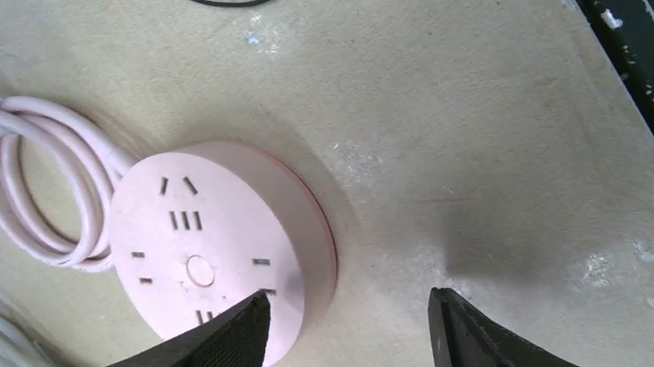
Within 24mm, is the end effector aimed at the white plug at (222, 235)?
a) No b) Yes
a) No
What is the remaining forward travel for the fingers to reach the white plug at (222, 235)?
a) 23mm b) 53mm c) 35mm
a) 23mm
